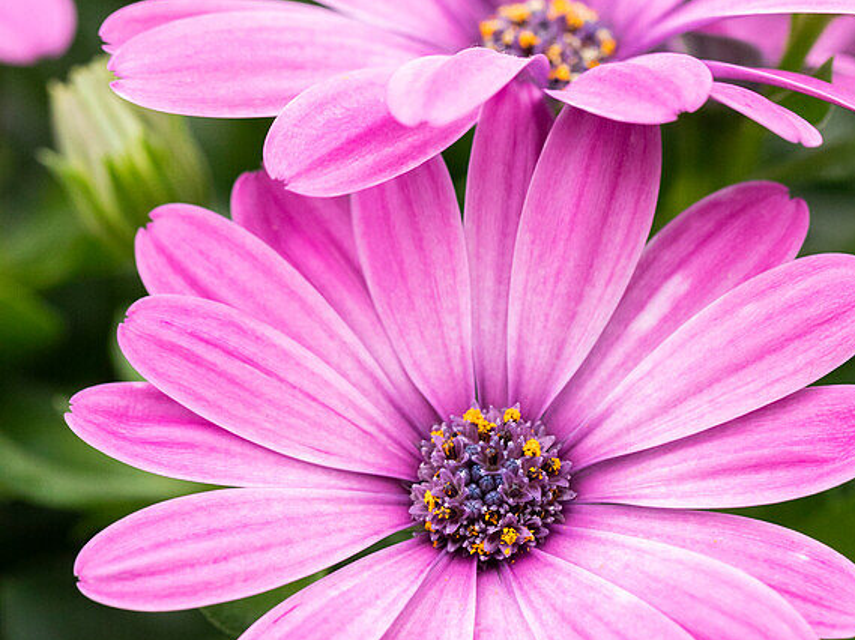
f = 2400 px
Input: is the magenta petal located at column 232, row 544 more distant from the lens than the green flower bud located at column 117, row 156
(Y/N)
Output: N.
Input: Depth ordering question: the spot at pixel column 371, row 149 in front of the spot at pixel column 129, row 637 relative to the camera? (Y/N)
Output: Y.
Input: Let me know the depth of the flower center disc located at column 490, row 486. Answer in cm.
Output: Roughly 19.0 cm.
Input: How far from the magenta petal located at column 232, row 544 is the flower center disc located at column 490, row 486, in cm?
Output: Roughly 2.3 cm.
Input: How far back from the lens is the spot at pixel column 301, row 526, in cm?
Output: Roughly 18.1 cm.
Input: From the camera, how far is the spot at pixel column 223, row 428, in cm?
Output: Roughly 18.3 cm.
